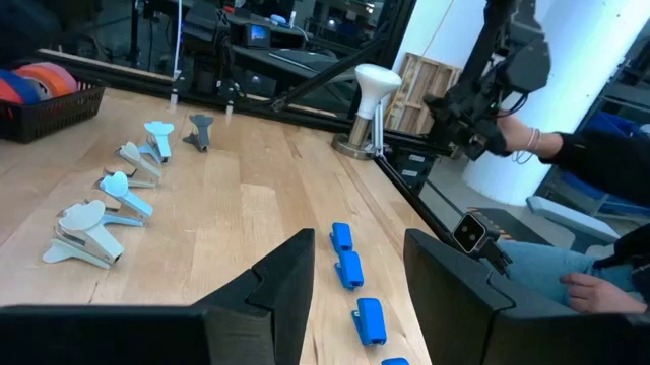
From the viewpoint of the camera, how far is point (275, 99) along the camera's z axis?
73.5 cm

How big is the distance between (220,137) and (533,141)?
53.1cm

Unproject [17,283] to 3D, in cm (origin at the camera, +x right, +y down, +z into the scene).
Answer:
(-22.3, 7.0, 23.4)

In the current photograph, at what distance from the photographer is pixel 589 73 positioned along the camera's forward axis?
7.561 ft

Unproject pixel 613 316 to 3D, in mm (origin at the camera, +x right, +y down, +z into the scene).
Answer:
(32, 15, 36)

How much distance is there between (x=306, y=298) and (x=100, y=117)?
21.97 inches

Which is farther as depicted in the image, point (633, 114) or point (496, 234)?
point (633, 114)

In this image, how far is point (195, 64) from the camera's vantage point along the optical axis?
0.648 metres

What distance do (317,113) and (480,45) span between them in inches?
15.10

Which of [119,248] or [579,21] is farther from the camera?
[579,21]

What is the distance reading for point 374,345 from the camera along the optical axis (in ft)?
0.919

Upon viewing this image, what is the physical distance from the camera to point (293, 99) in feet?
2.425

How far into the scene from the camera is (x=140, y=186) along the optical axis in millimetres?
376

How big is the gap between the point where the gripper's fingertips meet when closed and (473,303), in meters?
0.050

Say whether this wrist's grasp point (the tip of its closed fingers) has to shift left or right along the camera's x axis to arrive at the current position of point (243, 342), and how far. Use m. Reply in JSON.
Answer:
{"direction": "left", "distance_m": 0.022}

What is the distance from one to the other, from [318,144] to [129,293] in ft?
1.589

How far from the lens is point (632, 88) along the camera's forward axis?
8.419 ft

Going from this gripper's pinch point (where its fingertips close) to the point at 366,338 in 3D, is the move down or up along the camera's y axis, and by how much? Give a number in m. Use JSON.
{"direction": "down", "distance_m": 0.109}

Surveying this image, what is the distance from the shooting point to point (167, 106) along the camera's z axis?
0.621 meters

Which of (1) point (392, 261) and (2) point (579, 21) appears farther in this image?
(2) point (579, 21)

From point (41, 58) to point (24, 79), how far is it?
29.4cm

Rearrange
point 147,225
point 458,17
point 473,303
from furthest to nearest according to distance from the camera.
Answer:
point 458,17, point 147,225, point 473,303

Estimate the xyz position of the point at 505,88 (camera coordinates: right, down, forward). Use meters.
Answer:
(0.274, -0.151, 0.504)

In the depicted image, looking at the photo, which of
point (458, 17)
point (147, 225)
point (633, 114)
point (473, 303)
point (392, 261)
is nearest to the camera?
point (473, 303)

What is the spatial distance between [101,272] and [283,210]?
20.9cm

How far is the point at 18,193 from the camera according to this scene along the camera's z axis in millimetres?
311

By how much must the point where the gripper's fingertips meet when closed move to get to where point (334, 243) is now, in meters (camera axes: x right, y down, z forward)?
(-0.002, 0.049, 0.274)
